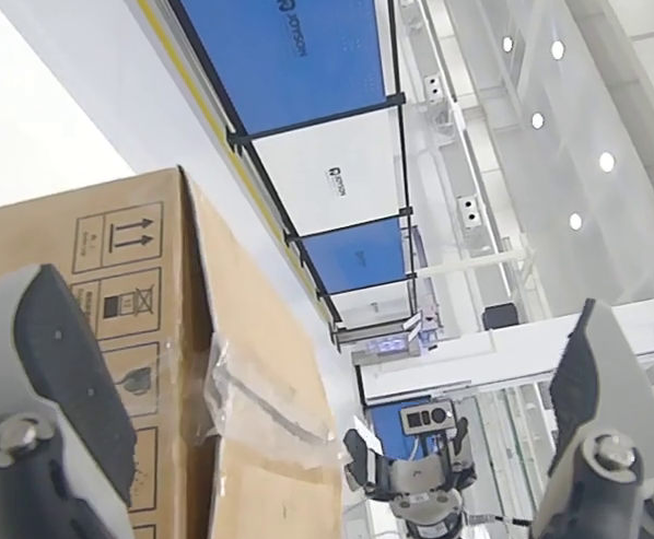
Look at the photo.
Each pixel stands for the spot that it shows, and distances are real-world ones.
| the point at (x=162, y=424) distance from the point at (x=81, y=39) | 1902 mm |
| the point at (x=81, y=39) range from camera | 1744 mm |
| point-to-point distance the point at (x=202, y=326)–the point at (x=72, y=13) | 1879 mm |
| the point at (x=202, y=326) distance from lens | 263 mm |
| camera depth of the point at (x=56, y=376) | 88 mm |
